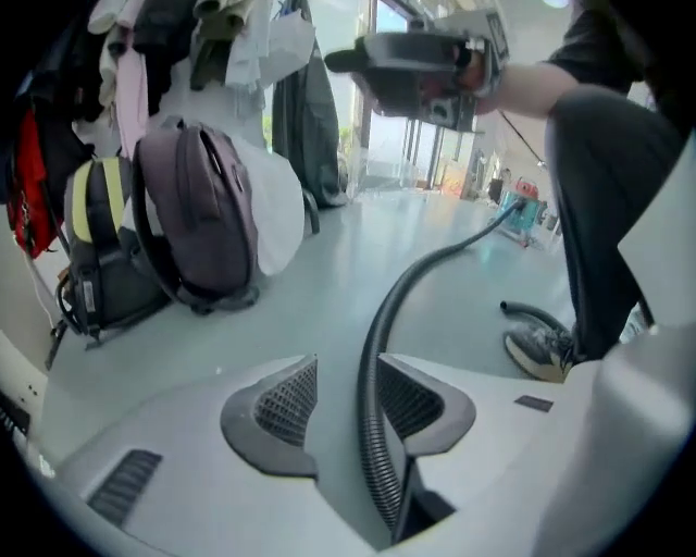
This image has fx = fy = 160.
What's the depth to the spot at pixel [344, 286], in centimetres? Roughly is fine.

It's 40 cm away.

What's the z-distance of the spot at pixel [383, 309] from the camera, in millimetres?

319 mm from the camera.

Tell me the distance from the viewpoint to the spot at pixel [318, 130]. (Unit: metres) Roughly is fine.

Approximately 0.58 m.

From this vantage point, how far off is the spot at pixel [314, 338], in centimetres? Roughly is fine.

28 cm from the camera.

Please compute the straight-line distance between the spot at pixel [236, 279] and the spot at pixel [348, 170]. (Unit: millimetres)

Roughly 1185 mm in a straight line.

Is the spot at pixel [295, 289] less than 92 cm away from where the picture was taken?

Yep.

